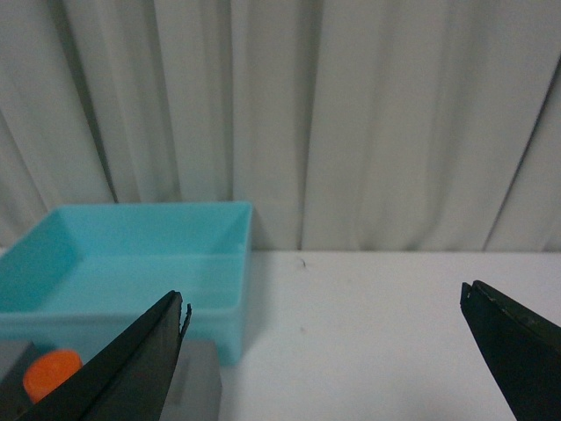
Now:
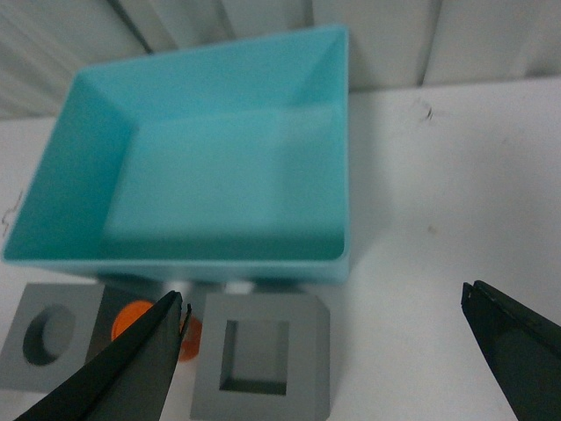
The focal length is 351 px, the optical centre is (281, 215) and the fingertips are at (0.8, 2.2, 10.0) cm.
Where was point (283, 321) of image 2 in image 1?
[186, 357]
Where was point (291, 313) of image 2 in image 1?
[193, 349]
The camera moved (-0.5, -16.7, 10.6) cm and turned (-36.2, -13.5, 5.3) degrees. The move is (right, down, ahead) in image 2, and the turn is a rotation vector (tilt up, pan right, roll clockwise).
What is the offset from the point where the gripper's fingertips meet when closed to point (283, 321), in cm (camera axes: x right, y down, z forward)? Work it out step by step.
In image 1: (186, 357)
Lens distortion: small
With the camera's turn undone = (186, 357) rotated by (36.2, 13.5, -5.3) degrees = (278, 129)
Shift in y = 129 - 321 = -192 px
Pixels from centre = 129 - 215 = -86 px
Depth = (focal length * move down - pixels from centre * move ahead) / shift = (351 * (-16.7) - (-86) * 10.6) / (-192) = (-5861.7 - (-911.6)) / (-192) = -4950.1 / (-192) = 25.8 cm
Right of the camera = (x - centre x) * depth / focal length = (283 - 281) * 25.8 / 351 = 0.1 cm
Down from the camera = (y - centre y) * depth / focal length = (321 - 215) * 25.8 / 351 = 7.8 cm
Offset = (right, down, depth) - fingertips = (0.1, 7.8, 25.8) - (0.8, 2.2, 10.0) = (-0.7, 5.6, 15.8) cm
Would closing now pinch that exact spot? no
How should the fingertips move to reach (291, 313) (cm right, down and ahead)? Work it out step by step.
In image 1: (193, 349)
Lens distortion: small
With the camera's turn undone = (193, 349) rotated by (36.2, 13.5, -5.3) degrees = (283, 121)
Shift in y = 121 - 313 = -192 px
Pixels from centre = 121 - 215 = -94 px
Depth = (focal length * move down - pixels from centre * move ahead) / shift = (351 * (-16.7) - (-94) * 10.6) / (-192) = (-5861.7 - (-996.4)) / (-192) = -4865.3 / (-192) = 25.3 cm
Right of the camera = (x - centre x) * depth / focal length = (291 - 281) * 25.3 / 351 = 0.7 cm
Down from the camera = (y - centre y) * depth / focal length = (313 - 215) * 25.3 / 351 = 7.1 cm
Offset = (right, down, depth) - fingertips = (0.7, 7.1, 25.3) - (0.8, 2.2, 10.0) = (-0.1, 4.9, 15.3) cm
Would closing now pinch that exact spot? no
